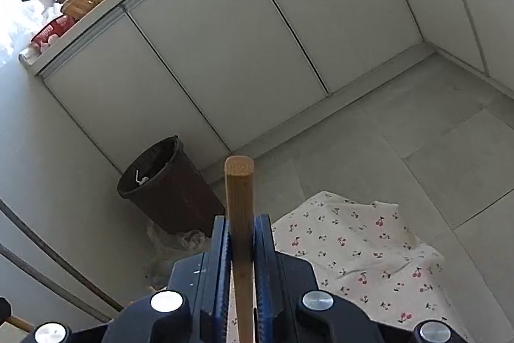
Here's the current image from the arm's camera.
width of the dark bin seen at [176, 197] (m):
0.216
